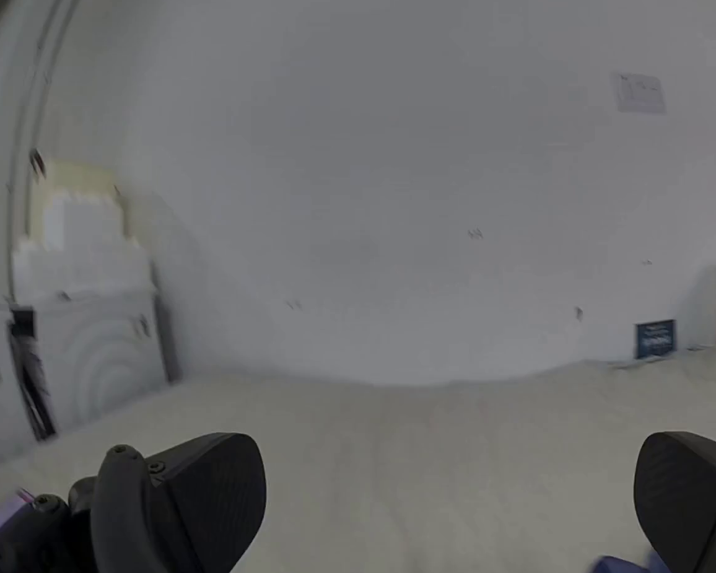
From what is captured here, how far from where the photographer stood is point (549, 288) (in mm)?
1016

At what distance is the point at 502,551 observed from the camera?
1.183 ft

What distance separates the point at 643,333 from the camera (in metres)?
0.930

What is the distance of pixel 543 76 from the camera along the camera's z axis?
0.941m

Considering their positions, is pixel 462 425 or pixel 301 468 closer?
pixel 301 468

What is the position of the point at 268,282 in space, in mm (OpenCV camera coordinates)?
(-330, -13, 1281)

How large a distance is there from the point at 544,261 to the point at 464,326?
34.1cm

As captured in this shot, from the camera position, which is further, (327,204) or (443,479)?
(327,204)

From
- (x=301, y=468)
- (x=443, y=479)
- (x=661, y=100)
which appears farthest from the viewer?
(x=661, y=100)

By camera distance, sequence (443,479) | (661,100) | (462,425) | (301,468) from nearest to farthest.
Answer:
(443,479), (301,468), (462,425), (661,100)

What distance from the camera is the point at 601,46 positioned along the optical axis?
2.810 feet

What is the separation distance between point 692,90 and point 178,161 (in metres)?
2.131

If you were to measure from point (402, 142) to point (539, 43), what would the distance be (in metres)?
0.632

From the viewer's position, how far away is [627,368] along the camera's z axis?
33.11 inches

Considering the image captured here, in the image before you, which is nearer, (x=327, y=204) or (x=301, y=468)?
(x=301, y=468)

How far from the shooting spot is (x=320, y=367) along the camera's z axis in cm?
125.2

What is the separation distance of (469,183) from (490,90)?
34.0 centimetres

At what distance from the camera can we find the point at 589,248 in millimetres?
965

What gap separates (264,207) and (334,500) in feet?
3.313

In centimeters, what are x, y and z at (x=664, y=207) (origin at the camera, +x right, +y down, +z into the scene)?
(104.6, -27.3, 86.7)

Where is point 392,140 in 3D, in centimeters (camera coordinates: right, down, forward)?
(10.1, -48.5, 110.8)

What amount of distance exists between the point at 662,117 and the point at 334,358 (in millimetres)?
1505

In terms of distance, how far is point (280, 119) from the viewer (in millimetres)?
1210
